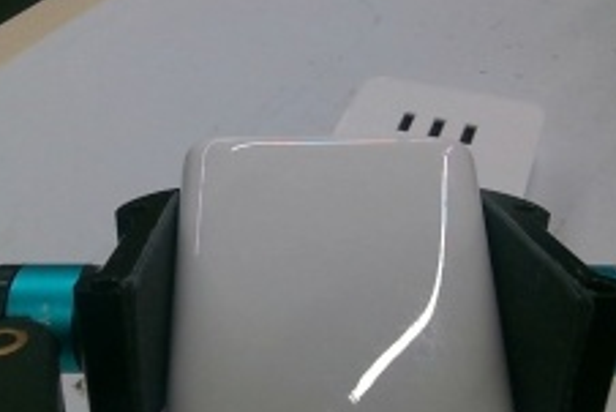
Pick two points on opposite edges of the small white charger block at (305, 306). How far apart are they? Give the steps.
Actual size ≈ 4.7 cm
Edge pixels: (175, 306), (494, 306)
Apparent size = 494 − 175 = 319 px
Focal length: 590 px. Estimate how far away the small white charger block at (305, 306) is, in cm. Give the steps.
Distance = focal length × actual size ÷ apparent size = 590 × 4.7 ÷ 319 = 8.7 cm
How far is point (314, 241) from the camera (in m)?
0.091
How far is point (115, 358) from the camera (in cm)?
7.4
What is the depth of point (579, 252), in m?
0.249
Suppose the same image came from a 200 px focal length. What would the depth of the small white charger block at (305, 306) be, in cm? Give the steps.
Distance = focal length × actual size ÷ apparent size = 200 × 4.7 ÷ 319 = 2.9 cm
